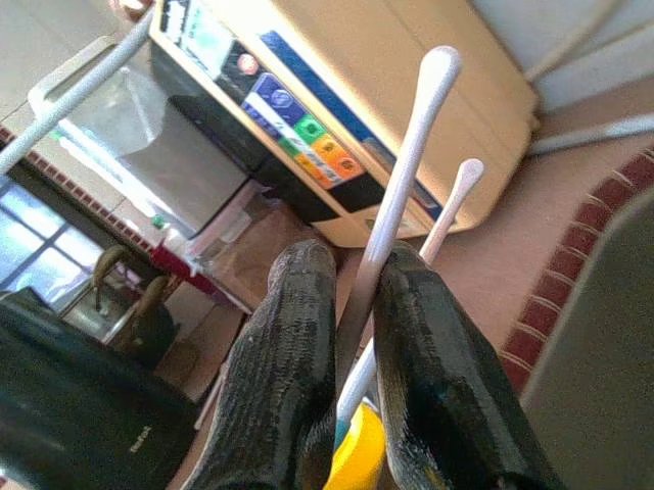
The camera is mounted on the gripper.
range to the point at 205,45 = 29.9 centimeters
the point at 44,254 camera range = 85.2 centimeters
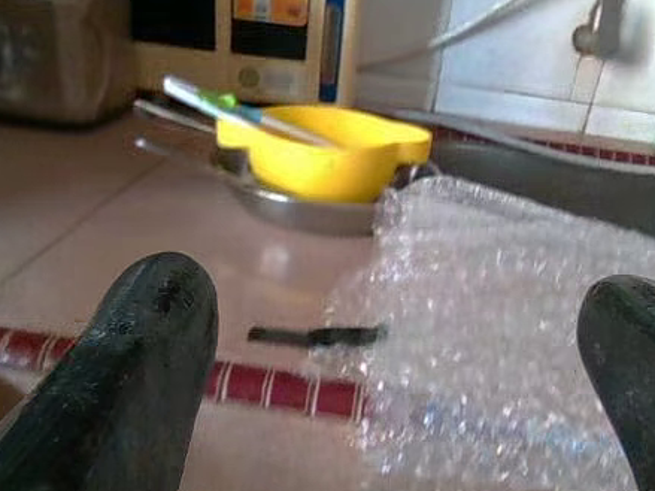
range to the point at 525,67 = 73.0 centimeters
the point at 161,469 camera range = 7.8 centimeters
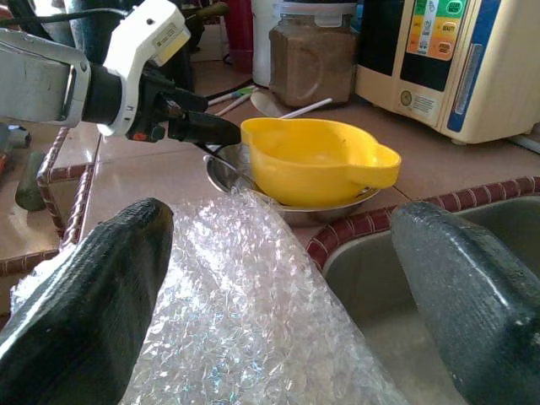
range to the point at 491,157 = 37.7 centimeters
the point at 108,168 camera range = 38.5 centimeters
